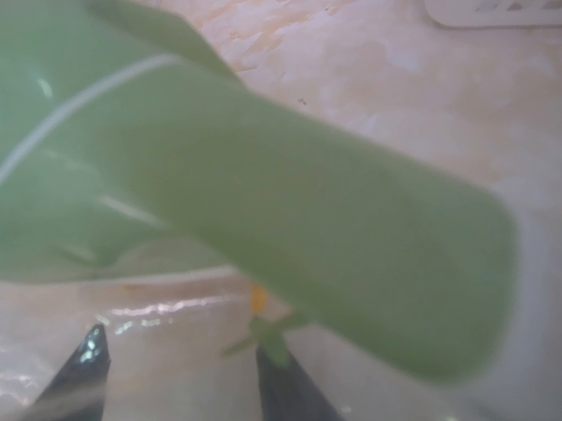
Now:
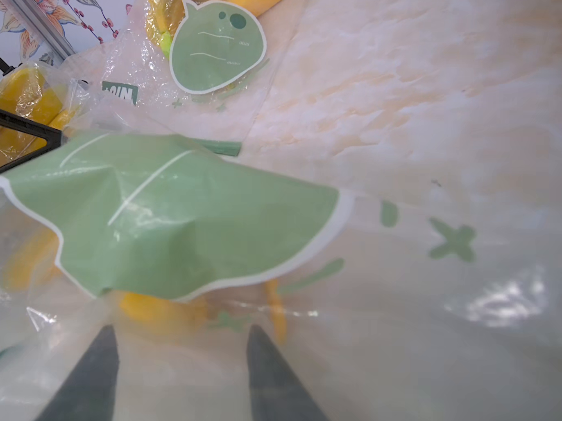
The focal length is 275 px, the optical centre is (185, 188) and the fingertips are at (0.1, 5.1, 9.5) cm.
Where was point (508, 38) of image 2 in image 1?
out of view
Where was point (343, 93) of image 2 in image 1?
[227, 16]
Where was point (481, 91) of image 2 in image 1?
[339, 9]
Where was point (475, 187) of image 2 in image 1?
[331, 101]
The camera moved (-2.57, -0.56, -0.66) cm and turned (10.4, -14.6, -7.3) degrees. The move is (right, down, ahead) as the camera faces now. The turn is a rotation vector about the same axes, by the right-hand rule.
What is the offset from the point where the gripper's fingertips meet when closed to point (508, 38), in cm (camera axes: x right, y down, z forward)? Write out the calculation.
In image 1: out of view, so can't triangulate
Depth: about 17.2 cm
Right of the camera: about 20.3 cm
Down from the camera: about -8.7 cm
Offset = (right, down, depth) - fingertips = (20.3, -8.7, 17.2) - (0.1, 5.1, 9.5) = (20.2, -13.8, 7.7) cm
Would closing now pinch that exact spot? no
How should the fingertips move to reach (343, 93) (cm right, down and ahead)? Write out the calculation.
In image 1: (227, 16)
Lens distortion: small, but non-square pixels can throw off triangulation
Depth: about 21.1 cm
Right of the camera: about 12.1 cm
Down from the camera: about -6.8 cm
Offset = (right, down, depth) - fingertips = (12.1, -6.8, 21.1) - (0.1, 5.1, 9.5) = (12.0, -11.9, 11.6) cm
Would closing now pinch that exact spot? no
